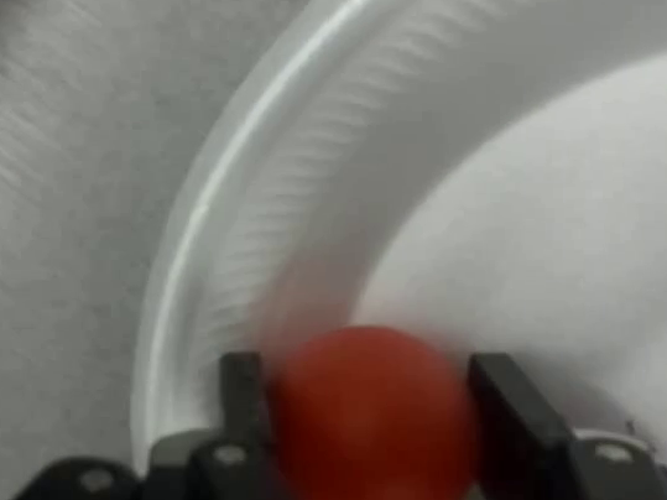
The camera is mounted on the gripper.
Question: In the actual world, the surface at <344, 237> is how far from the ball @ <376, 437>? I need it in m.
Answer: 0.036 m

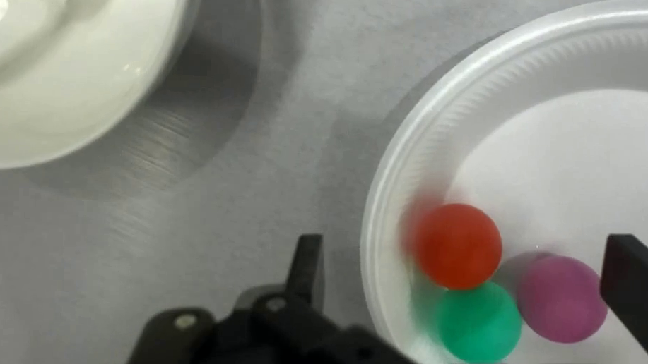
Question: In the actual world, the surface at <349, 78> is how far from the red ball @ <459, 247>? I need it in m.
Answer: 0.095 m

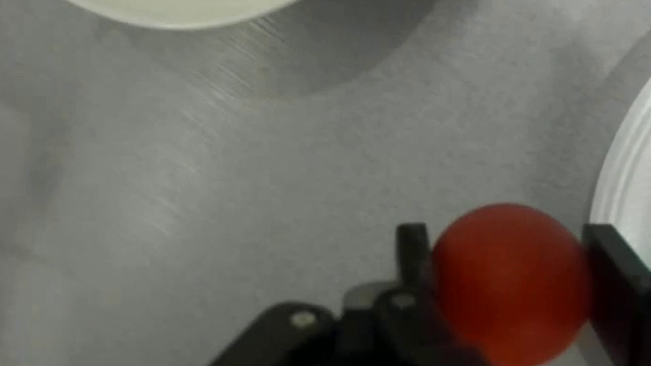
Question: In the actual world, the surface at <527, 114> is how far from the surface at <78, 234>? I need it in m.
Answer: 0.229 m

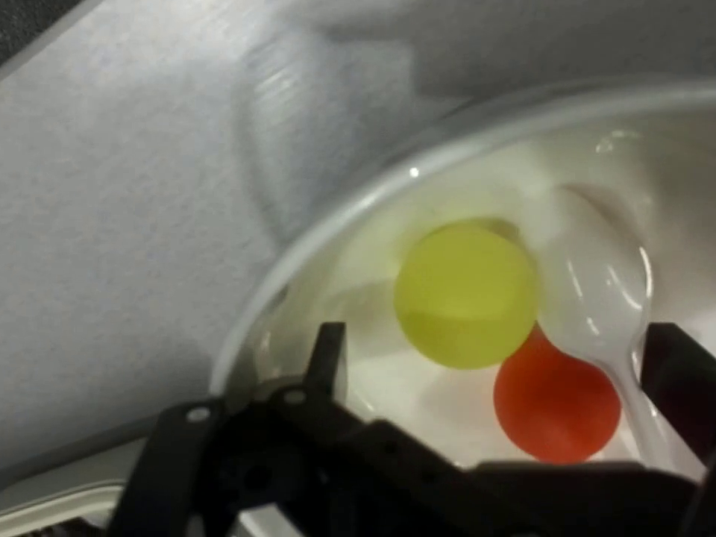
Question: In the actual world, the surface at <482, 36> is how far from the surface at <67, 272>? I need it in m.
Answer: 0.155 m

